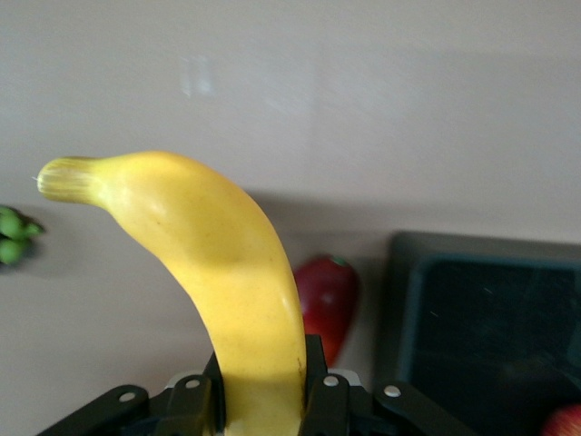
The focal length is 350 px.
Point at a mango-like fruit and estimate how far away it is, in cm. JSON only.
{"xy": [327, 291], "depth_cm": 25.2}
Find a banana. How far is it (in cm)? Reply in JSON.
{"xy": [227, 263], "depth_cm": 11.5}
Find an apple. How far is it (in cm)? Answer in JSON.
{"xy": [567, 422], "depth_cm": 28.8}
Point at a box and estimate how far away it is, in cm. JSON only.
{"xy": [490, 318], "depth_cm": 30.4}
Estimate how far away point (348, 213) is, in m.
0.291
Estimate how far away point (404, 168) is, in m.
0.283
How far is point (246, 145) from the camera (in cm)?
28.3
